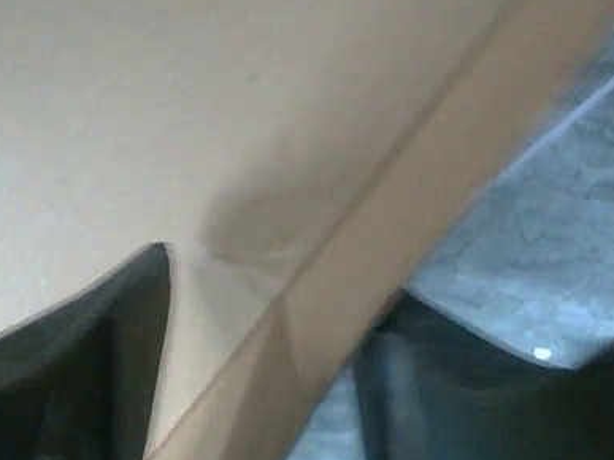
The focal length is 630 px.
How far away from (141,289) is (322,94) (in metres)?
0.076

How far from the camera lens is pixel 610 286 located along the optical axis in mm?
174

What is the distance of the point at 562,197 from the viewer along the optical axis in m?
0.169

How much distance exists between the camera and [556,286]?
0.178 meters

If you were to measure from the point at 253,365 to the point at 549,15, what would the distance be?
130 millimetres

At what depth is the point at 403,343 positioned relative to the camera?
93 mm

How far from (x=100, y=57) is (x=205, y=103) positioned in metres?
0.037

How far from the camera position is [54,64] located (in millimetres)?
190

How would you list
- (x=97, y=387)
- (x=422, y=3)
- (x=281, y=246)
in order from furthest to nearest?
(x=281, y=246) → (x=422, y=3) → (x=97, y=387)

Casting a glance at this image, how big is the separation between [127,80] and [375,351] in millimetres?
115

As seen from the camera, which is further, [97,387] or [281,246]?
[281,246]

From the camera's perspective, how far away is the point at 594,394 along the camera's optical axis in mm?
43

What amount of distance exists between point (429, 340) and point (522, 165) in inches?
3.74

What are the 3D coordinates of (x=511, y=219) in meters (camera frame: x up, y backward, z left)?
(0.003, -0.175, -0.056)

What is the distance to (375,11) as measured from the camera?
0.532 ft

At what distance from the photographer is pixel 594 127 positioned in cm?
16.1

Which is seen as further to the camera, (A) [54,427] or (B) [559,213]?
(B) [559,213]

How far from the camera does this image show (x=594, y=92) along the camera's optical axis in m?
0.158

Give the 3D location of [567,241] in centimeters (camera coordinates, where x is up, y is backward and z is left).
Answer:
(-0.3, -17.3, -7.1)

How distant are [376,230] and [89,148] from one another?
0.311ft

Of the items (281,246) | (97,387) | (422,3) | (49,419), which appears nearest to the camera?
(49,419)

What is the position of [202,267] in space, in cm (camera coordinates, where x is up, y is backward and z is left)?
(-1.2, -19.9, 3.3)

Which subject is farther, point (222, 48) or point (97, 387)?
point (222, 48)
